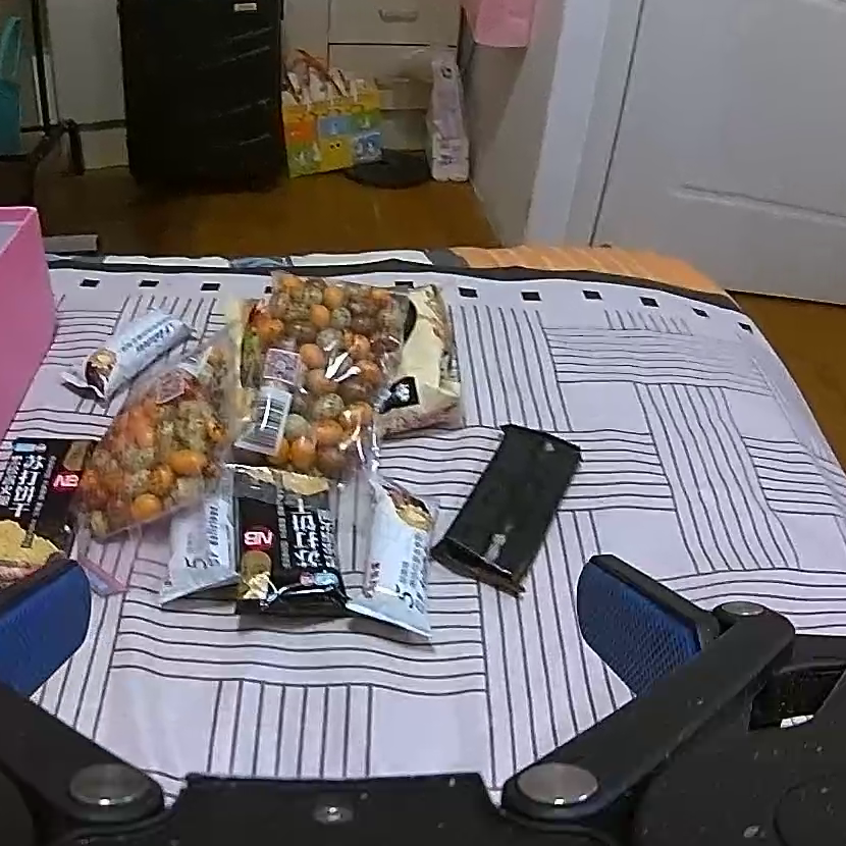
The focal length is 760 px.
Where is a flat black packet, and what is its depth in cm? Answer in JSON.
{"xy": [509, 508], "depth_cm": 43.1}
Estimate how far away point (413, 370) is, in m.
0.484
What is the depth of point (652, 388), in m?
0.533
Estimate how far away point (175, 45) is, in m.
1.504
